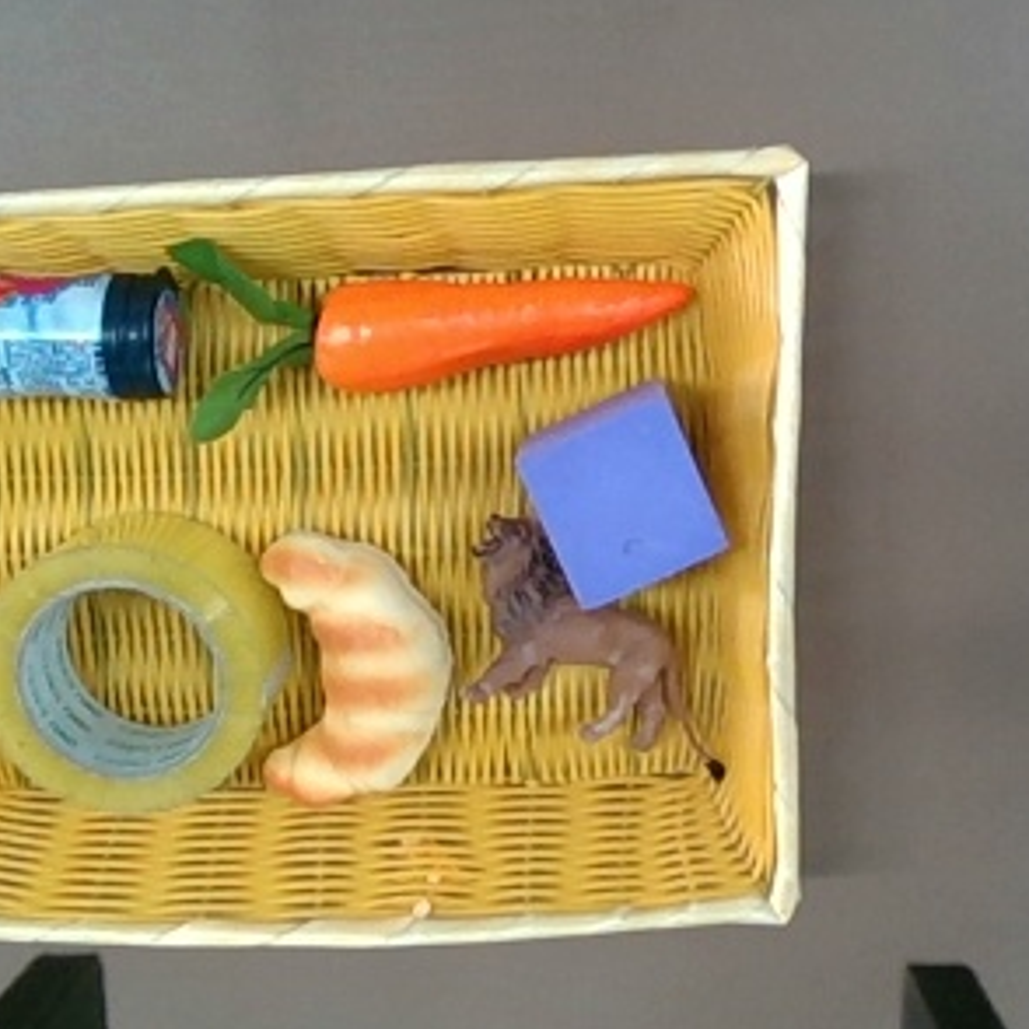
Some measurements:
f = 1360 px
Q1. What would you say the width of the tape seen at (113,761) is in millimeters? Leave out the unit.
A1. 107

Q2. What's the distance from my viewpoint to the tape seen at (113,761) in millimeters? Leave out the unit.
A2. 542

